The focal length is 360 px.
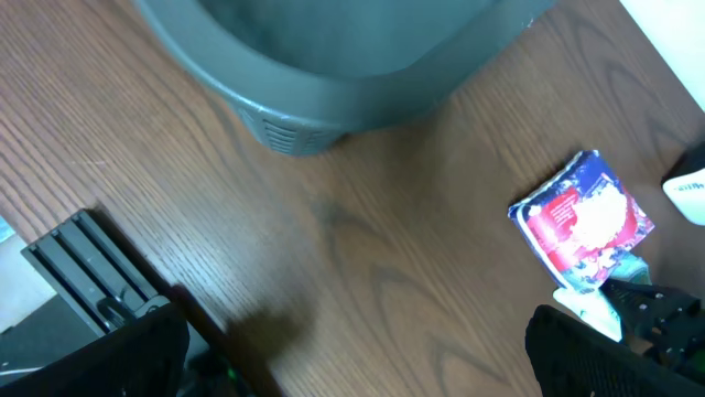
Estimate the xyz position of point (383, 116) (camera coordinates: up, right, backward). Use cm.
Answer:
(3.3, 1.1, -14.3)

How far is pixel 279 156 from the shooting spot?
1.306ft

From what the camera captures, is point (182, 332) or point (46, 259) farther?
point (46, 259)

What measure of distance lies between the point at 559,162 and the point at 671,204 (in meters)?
0.20

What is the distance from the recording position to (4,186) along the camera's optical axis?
0.34m

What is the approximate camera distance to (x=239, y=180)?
386 mm

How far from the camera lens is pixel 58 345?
324mm

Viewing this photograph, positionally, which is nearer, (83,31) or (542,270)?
(83,31)

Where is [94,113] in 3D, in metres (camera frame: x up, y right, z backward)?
(0.088, -0.267, -0.362)

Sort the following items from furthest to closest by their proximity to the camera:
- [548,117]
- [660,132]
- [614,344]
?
1. [660,132]
2. [548,117]
3. [614,344]

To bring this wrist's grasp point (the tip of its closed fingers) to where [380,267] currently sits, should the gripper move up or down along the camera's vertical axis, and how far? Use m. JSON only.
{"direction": "down", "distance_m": 0.044}

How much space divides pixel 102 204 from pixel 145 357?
0.34m

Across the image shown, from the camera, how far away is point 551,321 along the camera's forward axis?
0.09 metres

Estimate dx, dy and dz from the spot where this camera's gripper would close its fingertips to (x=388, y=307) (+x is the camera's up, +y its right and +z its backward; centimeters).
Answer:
(-8.8, 3.8, -30.9)

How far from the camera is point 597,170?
0.42 meters

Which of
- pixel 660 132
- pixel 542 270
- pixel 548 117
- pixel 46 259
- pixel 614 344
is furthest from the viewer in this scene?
pixel 660 132

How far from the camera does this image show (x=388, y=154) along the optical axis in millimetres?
427

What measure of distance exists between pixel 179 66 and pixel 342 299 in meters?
0.31

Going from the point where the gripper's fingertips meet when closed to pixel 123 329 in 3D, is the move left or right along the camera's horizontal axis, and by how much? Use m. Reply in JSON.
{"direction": "left", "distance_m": 0.049}

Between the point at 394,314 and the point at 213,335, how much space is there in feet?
0.64

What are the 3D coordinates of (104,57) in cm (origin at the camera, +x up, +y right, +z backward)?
(14.7, -26.3, -37.0)

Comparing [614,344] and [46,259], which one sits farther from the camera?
[46,259]

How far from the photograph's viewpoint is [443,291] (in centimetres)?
42.1

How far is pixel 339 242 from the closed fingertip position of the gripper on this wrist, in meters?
0.31

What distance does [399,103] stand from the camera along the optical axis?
0.14 m

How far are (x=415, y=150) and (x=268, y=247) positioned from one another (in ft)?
0.68

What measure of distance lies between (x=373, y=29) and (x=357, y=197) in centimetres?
18.0
